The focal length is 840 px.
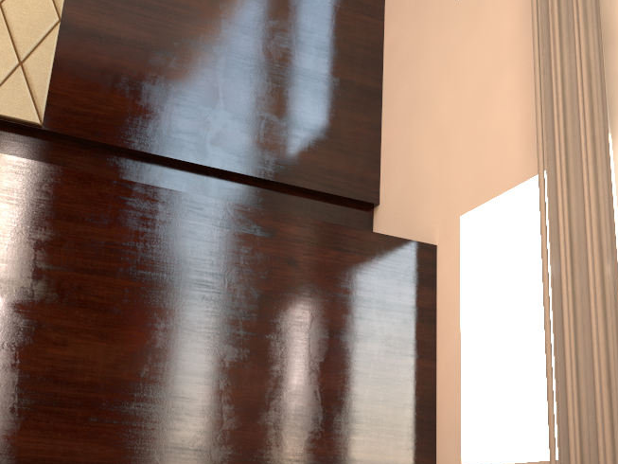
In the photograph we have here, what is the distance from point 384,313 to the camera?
3833 millimetres

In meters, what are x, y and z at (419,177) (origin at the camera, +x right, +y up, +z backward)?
(0.57, 0.28, -4.35)

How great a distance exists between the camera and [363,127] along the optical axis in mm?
4828

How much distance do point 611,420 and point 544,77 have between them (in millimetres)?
1430

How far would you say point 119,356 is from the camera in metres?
3.28

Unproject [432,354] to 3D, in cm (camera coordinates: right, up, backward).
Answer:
(57, -56, -388)

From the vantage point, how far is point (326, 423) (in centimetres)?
356

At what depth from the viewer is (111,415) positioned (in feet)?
10.5

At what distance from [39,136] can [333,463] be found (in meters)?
2.10

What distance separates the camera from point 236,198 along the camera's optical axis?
14.5ft

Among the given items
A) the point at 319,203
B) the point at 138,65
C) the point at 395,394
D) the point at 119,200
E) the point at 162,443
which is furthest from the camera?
the point at 319,203

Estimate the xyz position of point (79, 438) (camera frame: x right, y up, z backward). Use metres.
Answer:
(-0.86, -0.78, -3.12)

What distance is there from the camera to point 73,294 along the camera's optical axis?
327 centimetres

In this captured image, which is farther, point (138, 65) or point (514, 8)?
point (138, 65)

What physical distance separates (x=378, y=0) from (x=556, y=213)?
2.41m

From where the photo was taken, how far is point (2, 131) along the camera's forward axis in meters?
4.01

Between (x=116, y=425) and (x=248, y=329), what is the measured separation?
0.68 metres

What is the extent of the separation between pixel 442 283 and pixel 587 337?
1095 mm

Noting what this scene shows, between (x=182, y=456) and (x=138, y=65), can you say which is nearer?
(x=182, y=456)

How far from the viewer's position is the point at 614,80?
3132 mm

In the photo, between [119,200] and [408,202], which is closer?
[119,200]

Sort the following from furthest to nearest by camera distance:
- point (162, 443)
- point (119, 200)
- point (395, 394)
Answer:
point (395, 394) → point (119, 200) → point (162, 443)

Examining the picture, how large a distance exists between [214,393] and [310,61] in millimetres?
2199
